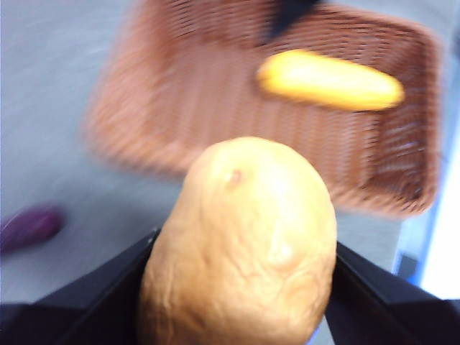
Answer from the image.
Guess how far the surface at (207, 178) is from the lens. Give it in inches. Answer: 3.6 inches
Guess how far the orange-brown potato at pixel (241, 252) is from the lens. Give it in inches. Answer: 3.1 inches
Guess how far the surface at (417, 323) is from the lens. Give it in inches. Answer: 2.6 inches
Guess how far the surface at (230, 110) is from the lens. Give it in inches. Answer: 14.6 inches
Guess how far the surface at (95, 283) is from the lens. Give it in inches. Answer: 3.4 inches
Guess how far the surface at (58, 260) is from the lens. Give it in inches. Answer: 15.1 inches
